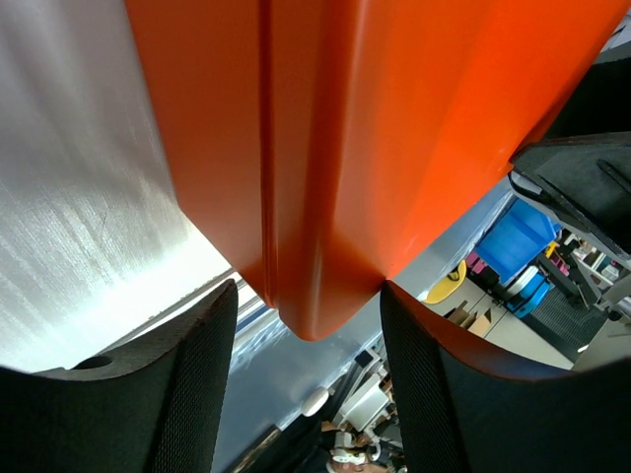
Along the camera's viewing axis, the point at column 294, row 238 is 9.2 centimetres out.
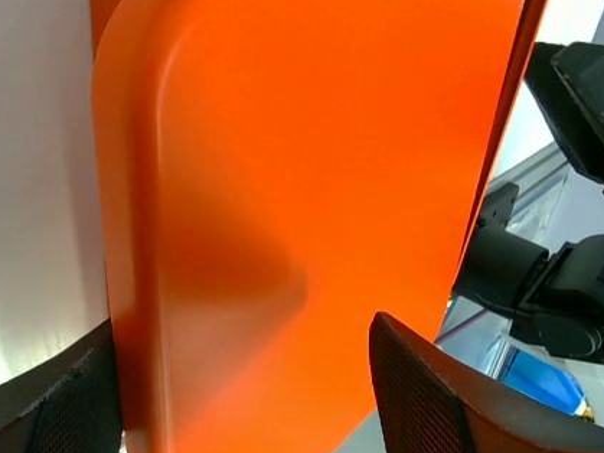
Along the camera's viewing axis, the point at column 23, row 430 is 7.3 centimetres out.
